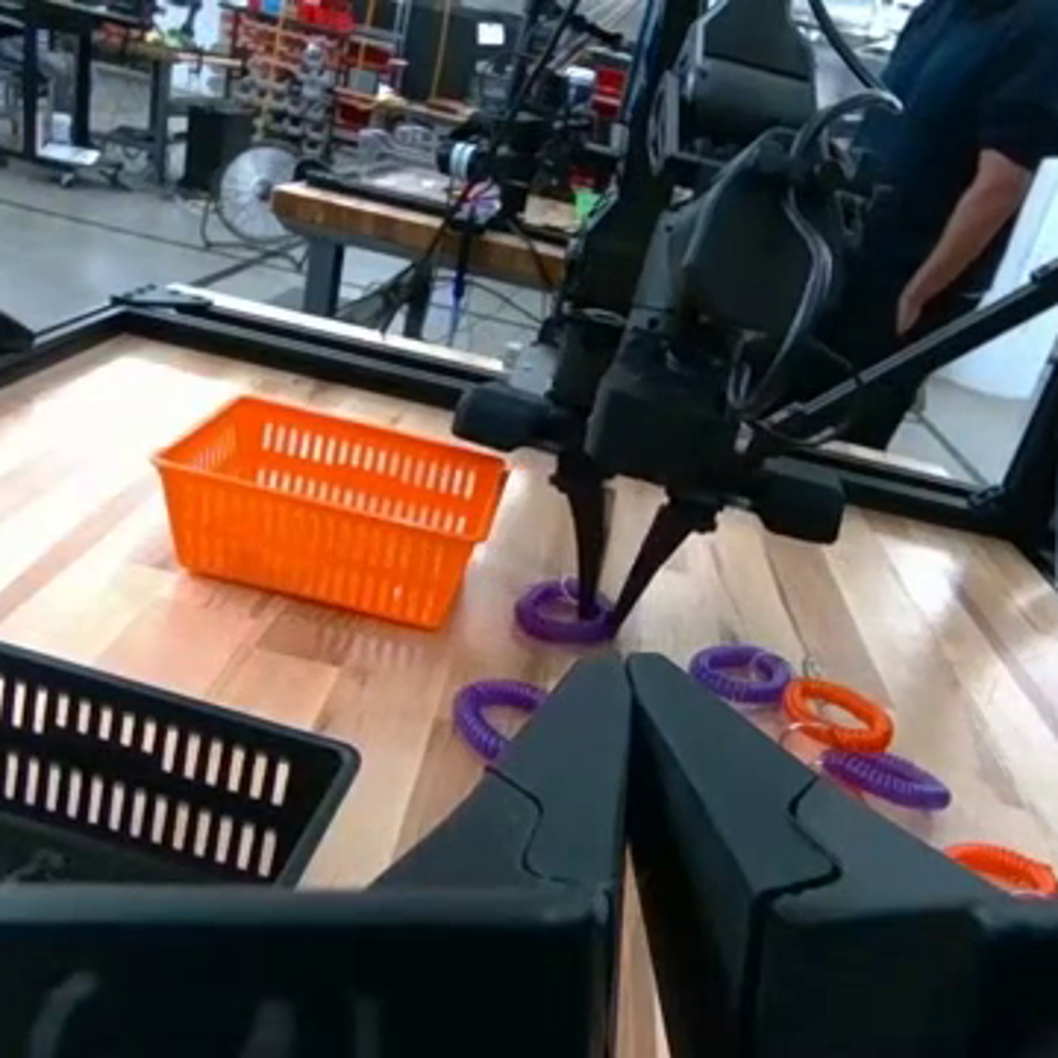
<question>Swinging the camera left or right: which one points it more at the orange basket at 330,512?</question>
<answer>left</answer>
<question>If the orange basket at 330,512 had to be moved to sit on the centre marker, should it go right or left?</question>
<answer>right</answer>
